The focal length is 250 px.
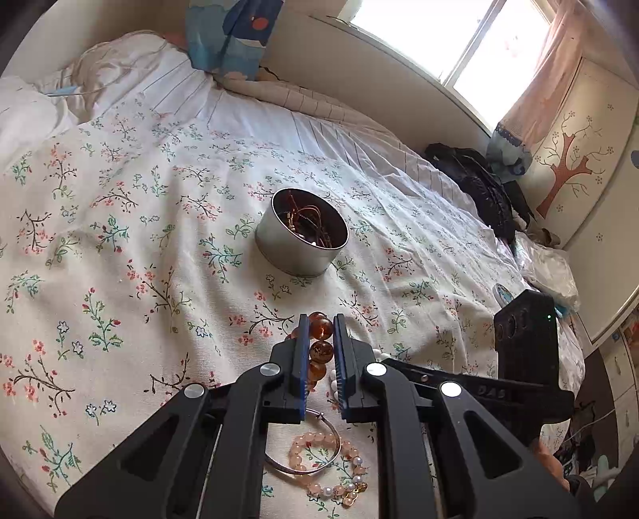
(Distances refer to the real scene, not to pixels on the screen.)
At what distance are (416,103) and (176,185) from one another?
3.792ft

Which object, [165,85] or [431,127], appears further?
[431,127]

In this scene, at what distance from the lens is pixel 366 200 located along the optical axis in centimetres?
47.0

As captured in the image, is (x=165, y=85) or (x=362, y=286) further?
(x=165, y=85)

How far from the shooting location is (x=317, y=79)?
2.714 ft

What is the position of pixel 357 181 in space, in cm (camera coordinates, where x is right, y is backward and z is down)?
(8.8, -51.4, -17.2)

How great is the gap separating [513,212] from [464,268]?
101.8cm

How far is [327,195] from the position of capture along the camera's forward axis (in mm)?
402

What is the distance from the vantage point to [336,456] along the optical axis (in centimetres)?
13.4

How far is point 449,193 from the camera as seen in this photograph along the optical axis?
2.663 ft

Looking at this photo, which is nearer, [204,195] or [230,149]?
[204,195]

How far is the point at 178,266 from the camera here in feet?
0.63

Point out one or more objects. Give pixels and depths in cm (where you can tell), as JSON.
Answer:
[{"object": "thin silver bangle", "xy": [306, 447]}, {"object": "amber bead bracelet", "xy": [320, 349]}, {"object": "flowered bedspread", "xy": [120, 248], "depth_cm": 16.9}, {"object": "round metal tin", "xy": [302, 234]}, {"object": "pink bead bracelet", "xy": [328, 463]}]

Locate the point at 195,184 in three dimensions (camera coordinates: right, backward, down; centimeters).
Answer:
(-15.9, -28.3, -9.9)

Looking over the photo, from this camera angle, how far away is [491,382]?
0.11 m

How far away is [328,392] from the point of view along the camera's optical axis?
0.18 metres

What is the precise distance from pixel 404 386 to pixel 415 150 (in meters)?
1.32

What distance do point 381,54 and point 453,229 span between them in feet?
2.75
